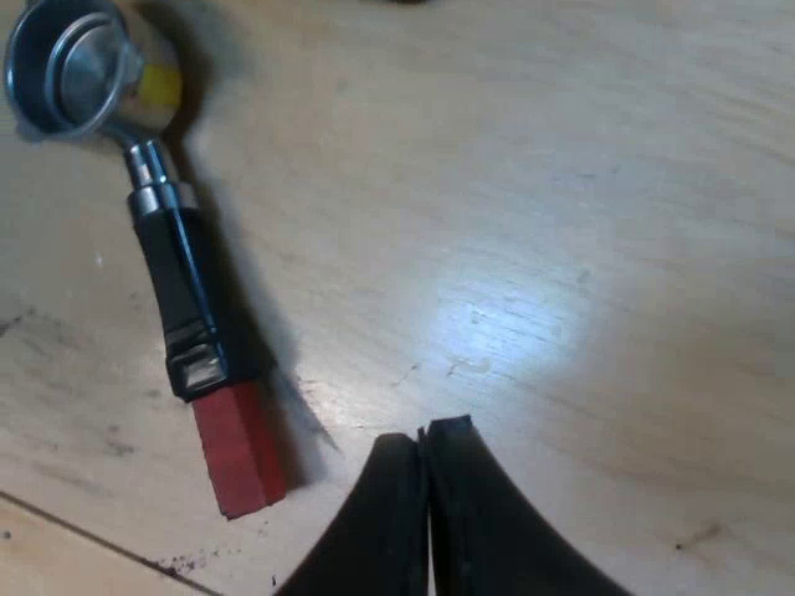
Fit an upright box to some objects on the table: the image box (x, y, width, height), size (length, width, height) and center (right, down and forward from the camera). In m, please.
1. red block: [193, 382, 93, 137]; [0.045, 0.023, 0.024]; [-0.057, 0.056, 0.289] m

